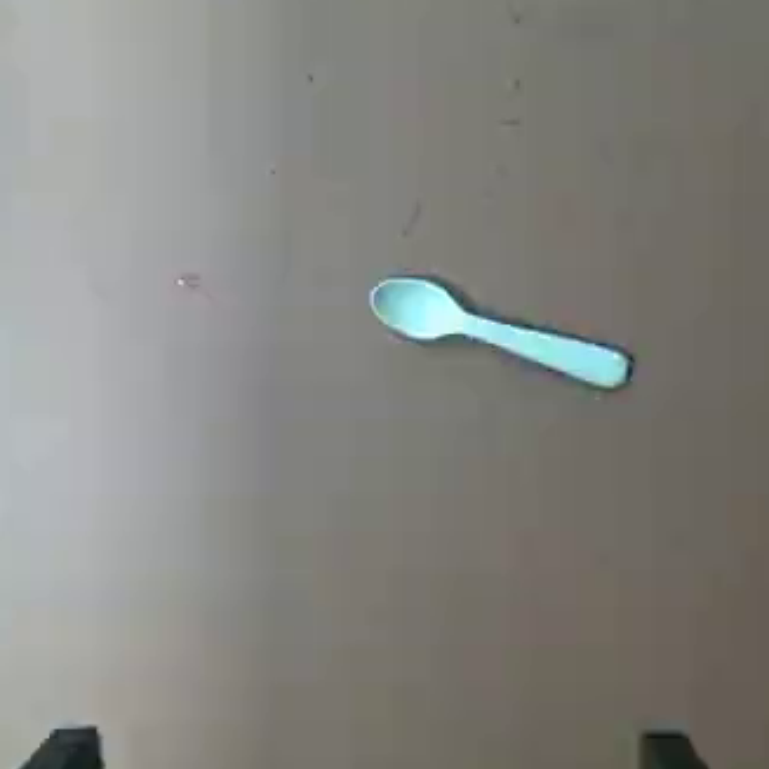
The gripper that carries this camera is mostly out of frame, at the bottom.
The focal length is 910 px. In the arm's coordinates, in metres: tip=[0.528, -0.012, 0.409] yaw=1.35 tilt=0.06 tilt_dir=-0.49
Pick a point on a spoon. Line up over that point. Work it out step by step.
Spoon: pixel (412, 306)
Going straight down, the gripper lands at: (427, 397)
Offset right in the picture ~ -0.008 m
Offset up in the picture ~ 0.055 m
Picture right, in the arm's axes = (cos(yaw), sin(yaw)) = (cos(1.35), sin(1.35)) = (0.219, 0.976)
Picture up, in the arm's axes = (-sin(yaw), cos(yaw)) = (-0.976, 0.219)
Move = offset right * picture right + offset up * picture up = -0.008 * (0.219, 0.976) + 0.055 * (-0.976, 0.219) = (-0.055, 0.004) m
New position = tip + move = (0.528, -0.012) + (-0.055, 0.004) = (0.473, -0.008) m
Distance to move = sqrt((-0.055)**2 + 0.004**2) = 0.055 m
Lined up before moving (within 0.02 m)? 0.055 >= 0.02, so no
